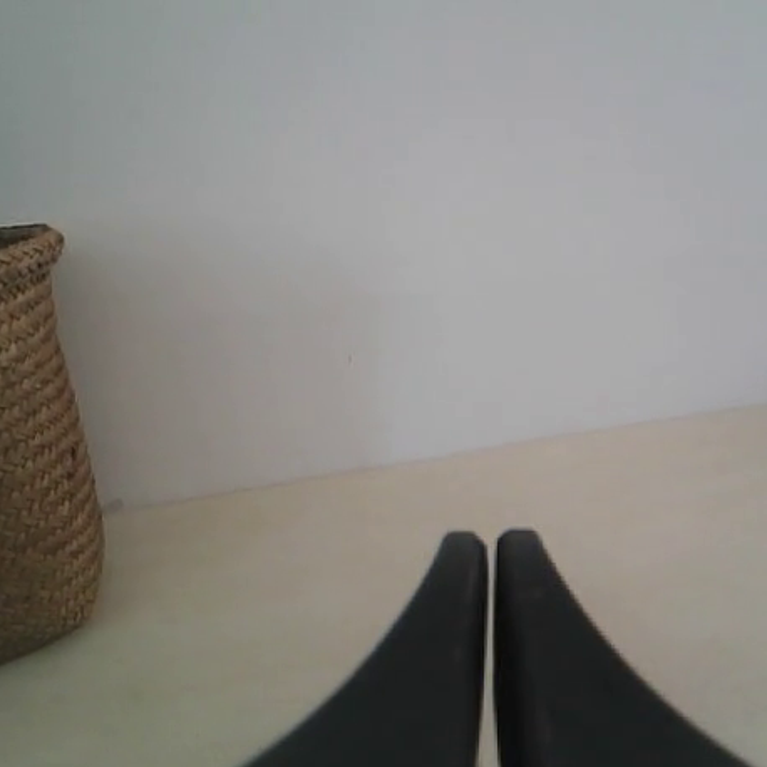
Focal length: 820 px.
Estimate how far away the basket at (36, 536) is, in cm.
52.5
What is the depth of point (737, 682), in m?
0.430
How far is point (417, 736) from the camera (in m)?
0.068
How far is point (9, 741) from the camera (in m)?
0.441
